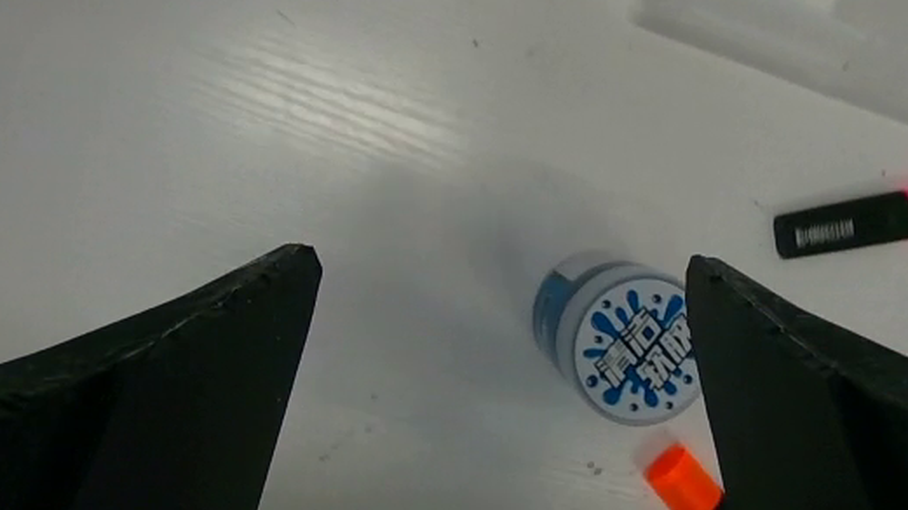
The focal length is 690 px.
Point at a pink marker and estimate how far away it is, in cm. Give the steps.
Pixel: (867, 221)
Edges: (865, 195), (874, 243)
Apparent size = √((874 − 865)² + (243 − 195)²) = 49 px
Actual size ≈ 2.6 cm
Distance = focal length × actual size / apparent size = 690 × 2.6 / 49 = 36.6 cm
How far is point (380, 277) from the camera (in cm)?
32.3
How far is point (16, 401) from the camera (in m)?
0.066
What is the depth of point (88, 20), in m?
0.295
